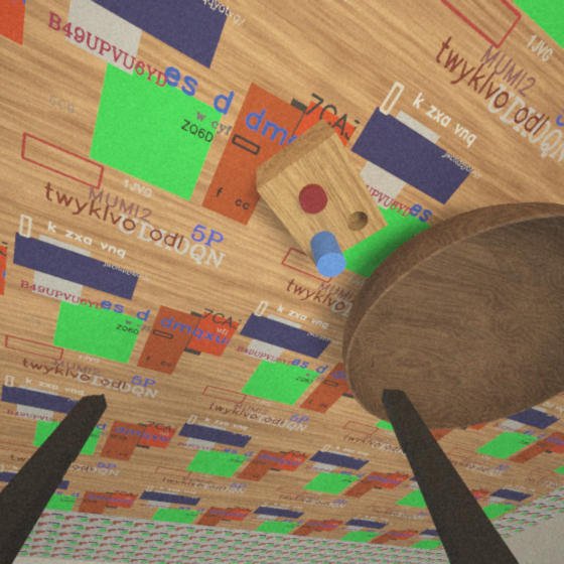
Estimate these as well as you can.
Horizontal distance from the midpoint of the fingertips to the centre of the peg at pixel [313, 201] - 49mm
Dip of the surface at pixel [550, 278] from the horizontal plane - 41°
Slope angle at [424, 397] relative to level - 66°
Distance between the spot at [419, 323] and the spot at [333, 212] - 184mm
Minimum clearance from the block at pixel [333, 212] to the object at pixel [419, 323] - 18mm
